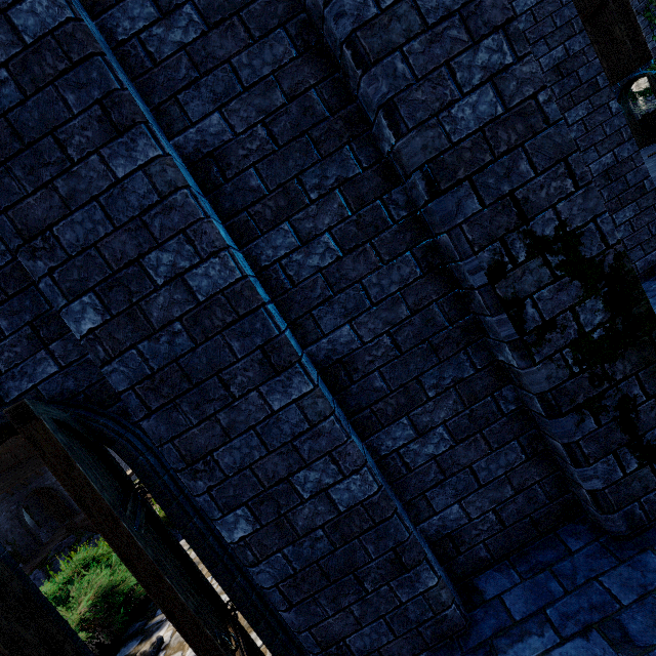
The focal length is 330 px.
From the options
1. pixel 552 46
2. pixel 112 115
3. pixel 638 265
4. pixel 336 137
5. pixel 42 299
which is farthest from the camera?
pixel 638 265

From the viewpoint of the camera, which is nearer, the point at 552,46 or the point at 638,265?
the point at 552,46

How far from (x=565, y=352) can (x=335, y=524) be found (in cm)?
170

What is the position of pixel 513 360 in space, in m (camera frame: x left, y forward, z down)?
(-1.12, 1.99, 0.20)

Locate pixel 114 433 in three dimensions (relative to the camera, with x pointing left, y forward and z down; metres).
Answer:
(1.41, 2.17, 0.69)

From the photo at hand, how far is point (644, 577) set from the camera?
6.19 feet

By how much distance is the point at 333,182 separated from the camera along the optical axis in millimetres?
2027

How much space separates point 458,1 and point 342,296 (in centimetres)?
163

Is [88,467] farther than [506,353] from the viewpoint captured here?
No

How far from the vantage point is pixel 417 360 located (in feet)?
7.17

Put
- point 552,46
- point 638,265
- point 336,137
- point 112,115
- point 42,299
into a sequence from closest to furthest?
point 112,115 → point 336,137 → point 42,299 → point 552,46 → point 638,265

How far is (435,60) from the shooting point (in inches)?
66.7

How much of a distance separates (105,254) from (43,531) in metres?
37.7

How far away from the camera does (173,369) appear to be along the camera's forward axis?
1.84 meters

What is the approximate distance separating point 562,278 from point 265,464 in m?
2.01

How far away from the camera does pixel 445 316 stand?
7.07ft

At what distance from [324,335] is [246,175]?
1.10 metres

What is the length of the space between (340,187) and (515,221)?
102cm

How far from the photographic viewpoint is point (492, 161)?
1767 mm

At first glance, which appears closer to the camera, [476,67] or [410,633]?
[476,67]

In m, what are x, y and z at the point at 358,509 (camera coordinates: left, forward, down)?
(-0.18, 1.99, 1.10)

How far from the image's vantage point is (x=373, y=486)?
1.98 metres

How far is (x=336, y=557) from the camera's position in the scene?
6.63ft
